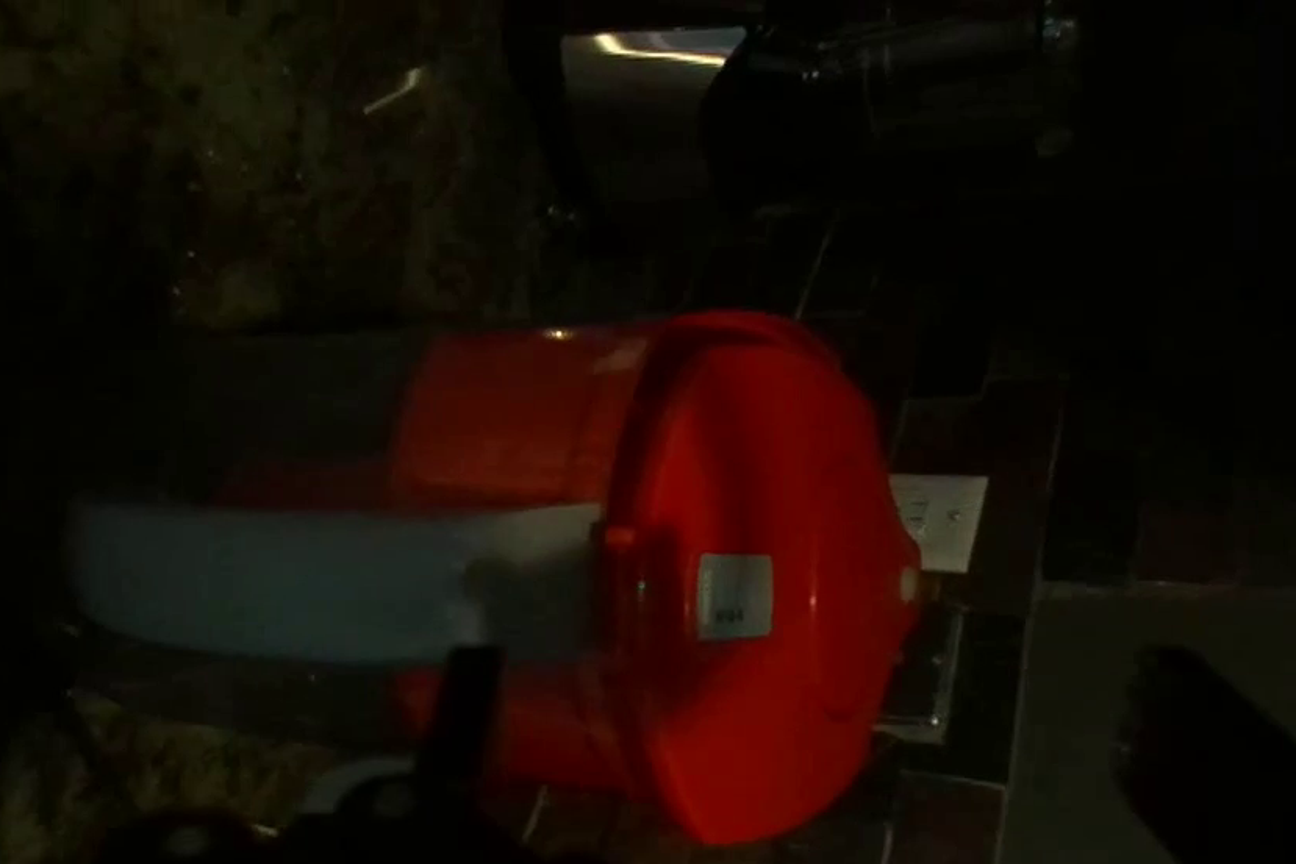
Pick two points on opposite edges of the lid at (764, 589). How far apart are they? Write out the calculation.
True size ≈ 14.3 cm
Edges: (742, 314), (784, 830)
Size in the image = √((784 − 742)² + (830 − 314)²) = 518 px
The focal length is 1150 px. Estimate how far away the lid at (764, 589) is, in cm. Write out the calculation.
Distance = focal length × true size ÷ size in the image = 1150 × 14.3 ÷ 518 = 31.7 cm
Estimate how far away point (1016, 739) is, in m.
0.570
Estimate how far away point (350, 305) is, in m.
0.555
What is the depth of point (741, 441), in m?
0.297
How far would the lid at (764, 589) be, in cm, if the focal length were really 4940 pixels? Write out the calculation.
Distance = focal length × true size ÷ size in the image = 4940 × 14.3 ÷ 518 = 136.4 cm
